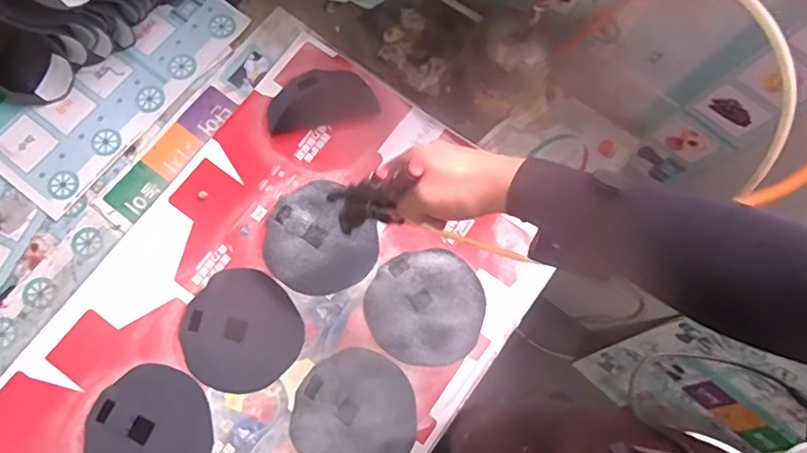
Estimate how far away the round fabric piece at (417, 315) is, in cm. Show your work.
Opposite edges: (362, 304), (486, 304)
Actual span ≈ 15.4 cm
Span in the image = 486 - 362 = 124 px
Focal length ≈ 570 px
Distance = focal length × actual span / span in the image = 570 × 15.4 / 124 = 70.8 cm
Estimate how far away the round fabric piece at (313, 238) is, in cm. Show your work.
Opposite edges: (263, 238), (379, 238)
Actual span ≈ 14.7 cm
Span in the image = 379 - 263 = 116 px
Distance = focal length × actual span / span in the image = 570 × 14.7 / 116 = 72.2 cm
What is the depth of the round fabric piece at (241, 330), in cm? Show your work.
Opposite edges: (179, 333), (305, 333)
Actual span ≈ 15.3 cm
Span in the image = 305 - 179 = 126 px
Distance = focal length × actual span / span in the image = 570 × 15.3 / 126 = 69.2 cm
